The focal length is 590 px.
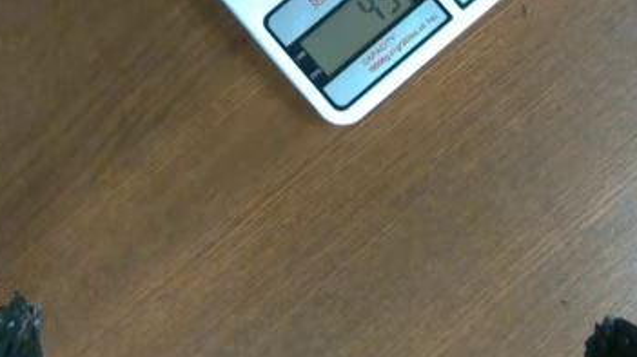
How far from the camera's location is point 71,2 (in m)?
0.290

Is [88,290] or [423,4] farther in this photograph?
[88,290]

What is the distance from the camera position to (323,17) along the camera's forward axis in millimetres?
262

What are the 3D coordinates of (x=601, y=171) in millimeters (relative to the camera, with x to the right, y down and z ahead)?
(132, -4, 273)

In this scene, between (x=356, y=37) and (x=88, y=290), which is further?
(x=88, y=290)

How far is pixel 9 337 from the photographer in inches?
3.47

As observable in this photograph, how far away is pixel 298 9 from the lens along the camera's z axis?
262mm

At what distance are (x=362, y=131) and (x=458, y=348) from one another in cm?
10.9

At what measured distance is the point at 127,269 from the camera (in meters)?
0.283

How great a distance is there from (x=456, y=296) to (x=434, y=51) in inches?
4.43

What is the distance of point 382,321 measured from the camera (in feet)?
0.904

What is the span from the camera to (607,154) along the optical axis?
10.74 inches

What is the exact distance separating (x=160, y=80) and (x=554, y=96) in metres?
0.189

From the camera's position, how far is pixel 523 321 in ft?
0.892

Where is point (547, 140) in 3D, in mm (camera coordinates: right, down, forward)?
(107, -18, 274)

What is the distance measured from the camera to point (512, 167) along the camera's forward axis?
275 mm

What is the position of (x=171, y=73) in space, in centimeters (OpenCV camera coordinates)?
(-7.2, -5.2, 28.6)

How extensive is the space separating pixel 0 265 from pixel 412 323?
0.648 feet

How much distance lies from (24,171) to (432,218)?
0.198m

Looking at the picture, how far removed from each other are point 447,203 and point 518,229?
3.4 cm
